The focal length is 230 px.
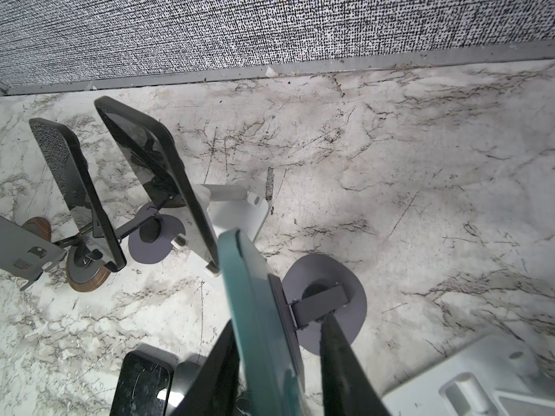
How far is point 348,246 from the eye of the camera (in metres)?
0.239

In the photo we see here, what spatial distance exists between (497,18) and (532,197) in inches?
7.01

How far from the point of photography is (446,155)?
233 millimetres

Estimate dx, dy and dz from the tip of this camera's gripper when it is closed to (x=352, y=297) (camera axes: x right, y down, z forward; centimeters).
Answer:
(7.5, 3.2, 12.9)

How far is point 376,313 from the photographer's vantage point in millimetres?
218

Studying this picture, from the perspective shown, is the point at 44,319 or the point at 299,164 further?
the point at 44,319

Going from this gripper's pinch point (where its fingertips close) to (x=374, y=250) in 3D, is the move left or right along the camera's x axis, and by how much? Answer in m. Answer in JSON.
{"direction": "right", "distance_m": 0.098}

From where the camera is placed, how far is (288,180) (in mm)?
276

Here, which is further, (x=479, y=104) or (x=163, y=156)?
(x=479, y=104)

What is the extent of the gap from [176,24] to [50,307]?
17.12 inches

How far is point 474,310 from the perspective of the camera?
0.651 ft

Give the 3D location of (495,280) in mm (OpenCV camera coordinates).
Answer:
(179, 56, 199)

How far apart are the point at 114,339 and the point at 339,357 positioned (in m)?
0.332

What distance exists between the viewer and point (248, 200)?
0.856 ft

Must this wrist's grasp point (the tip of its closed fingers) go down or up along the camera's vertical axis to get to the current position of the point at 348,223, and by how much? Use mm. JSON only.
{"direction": "up", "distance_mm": 33}

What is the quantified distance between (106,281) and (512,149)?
486mm

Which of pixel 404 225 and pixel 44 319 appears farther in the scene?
pixel 44 319

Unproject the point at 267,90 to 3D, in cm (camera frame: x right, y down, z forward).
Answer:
(-1.4, -15.4, 31.9)

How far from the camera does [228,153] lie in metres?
0.313

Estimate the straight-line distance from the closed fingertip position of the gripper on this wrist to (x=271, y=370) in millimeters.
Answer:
35

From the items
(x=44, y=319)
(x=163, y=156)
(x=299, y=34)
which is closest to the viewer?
(x=163, y=156)

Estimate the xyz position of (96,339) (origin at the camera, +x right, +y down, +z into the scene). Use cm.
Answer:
(-23.5, 15.9, 30.0)

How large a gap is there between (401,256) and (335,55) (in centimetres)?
26.0

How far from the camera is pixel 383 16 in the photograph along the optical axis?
0.262 meters

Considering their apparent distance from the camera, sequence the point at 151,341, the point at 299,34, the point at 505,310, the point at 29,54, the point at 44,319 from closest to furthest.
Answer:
the point at 505,310 < the point at 151,341 < the point at 299,34 < the point at 44,319 < the point at 29,54

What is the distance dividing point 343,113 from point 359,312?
0.203 metres

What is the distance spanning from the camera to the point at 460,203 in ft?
0.721
